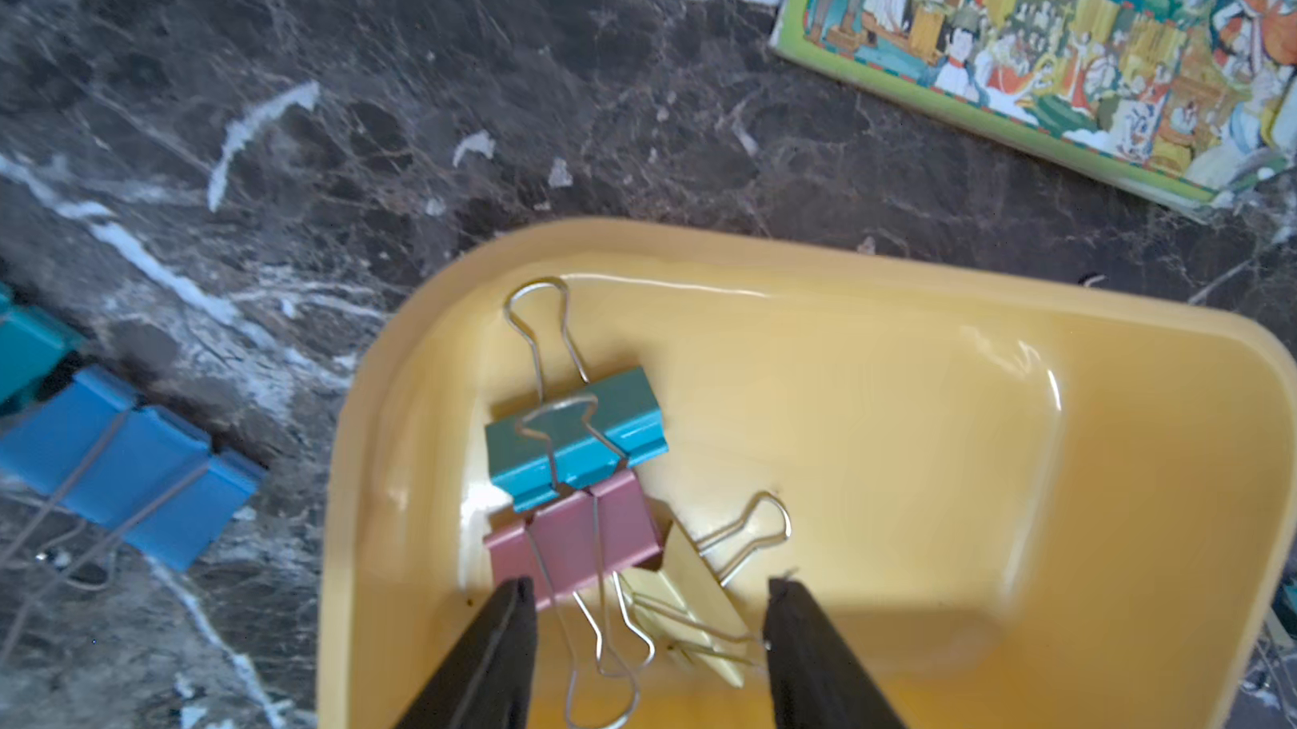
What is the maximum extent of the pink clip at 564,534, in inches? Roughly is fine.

2

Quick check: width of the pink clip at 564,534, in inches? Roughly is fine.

1

